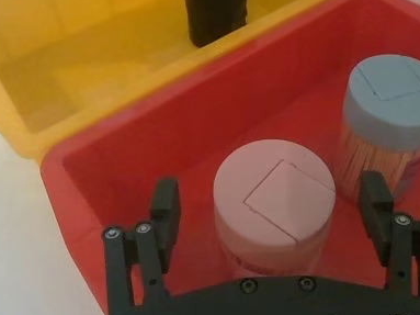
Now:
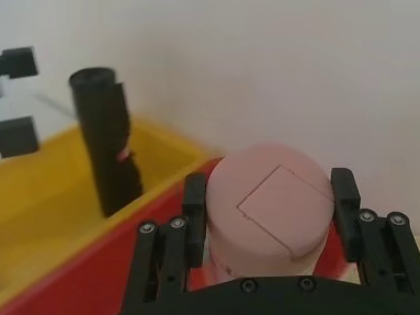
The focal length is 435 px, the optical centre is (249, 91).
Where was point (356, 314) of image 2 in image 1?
on the gripper
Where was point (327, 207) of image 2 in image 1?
moved
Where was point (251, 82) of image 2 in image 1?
out of view
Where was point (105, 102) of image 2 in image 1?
out of view
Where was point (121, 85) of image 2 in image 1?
out of view
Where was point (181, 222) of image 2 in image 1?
on the gripper
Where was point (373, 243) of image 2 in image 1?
on the gripper
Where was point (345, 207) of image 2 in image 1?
on the gripper
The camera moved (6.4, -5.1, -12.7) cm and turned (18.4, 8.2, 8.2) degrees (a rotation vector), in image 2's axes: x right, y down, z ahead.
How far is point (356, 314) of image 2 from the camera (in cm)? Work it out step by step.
Match in image 1: it moves with the camera, so can't triangulate
Estimated depth ≈ 10.2 cm
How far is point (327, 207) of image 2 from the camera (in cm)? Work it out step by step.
Match in image 1: it moved, so can't triangulate
Estimated depth ≈ 16.0 cm
